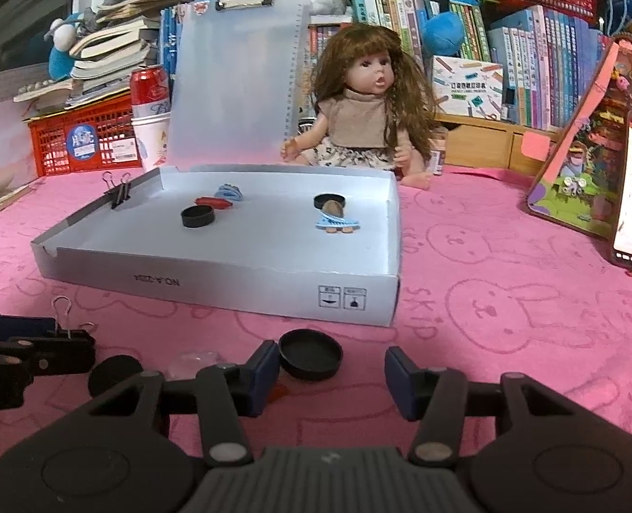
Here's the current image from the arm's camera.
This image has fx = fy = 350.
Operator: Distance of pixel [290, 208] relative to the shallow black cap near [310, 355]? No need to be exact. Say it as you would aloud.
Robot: twenty-two centimetres
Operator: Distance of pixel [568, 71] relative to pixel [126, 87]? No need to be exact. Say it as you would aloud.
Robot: seventy-eight centimetres
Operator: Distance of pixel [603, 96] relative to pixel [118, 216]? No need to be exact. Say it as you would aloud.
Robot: fifty-five centimetres
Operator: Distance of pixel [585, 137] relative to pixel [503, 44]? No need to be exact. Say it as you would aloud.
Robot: twenty-six centimetres
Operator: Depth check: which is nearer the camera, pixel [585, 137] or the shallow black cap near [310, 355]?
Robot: the shallow black cap near [310, 355]
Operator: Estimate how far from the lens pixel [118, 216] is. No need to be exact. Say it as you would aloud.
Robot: thirty-five centimetres
